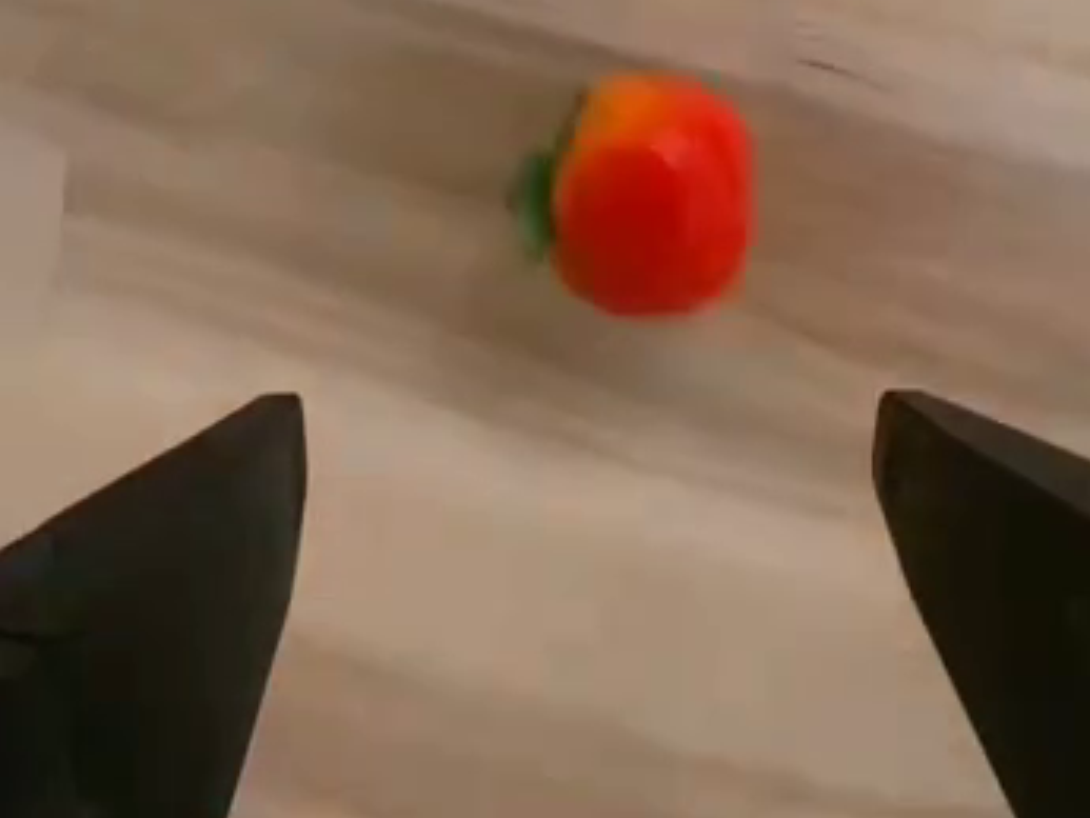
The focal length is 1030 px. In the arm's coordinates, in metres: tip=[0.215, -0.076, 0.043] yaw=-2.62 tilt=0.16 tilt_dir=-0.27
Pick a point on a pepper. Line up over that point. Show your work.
Pepper: pixel (636, 191)
Spot straight below the gripper: (620, 295)
Gap right in the image ≈ 0.001 m
Gap up in the image ≈ 0.022 m
Image right, in the arm's axes = (cos(yaw), sin(yaw)) = (cos(-2.62), sin(-2.62)) = (-0.867, -0.498)
Image up, in the arm's axes = (-sin(yaw), cos(yaw)) = (0.498, -0.867)
Move = gap right × image right + gap up × image up = 0.001 × (-0.867, -0.498) + 0.022 × (0.498, -0.867) = (0.010, -0.020) m
Goal = tip + move = (0.215, -0.076) + (0.010, -0.020) = (0.225, -0.096) m
Distance to move = √(0.010² + (-0.020)²) = 0.022 m
Already lined up (within 0.02 m)? 0.022 ≥ 0.02, so no
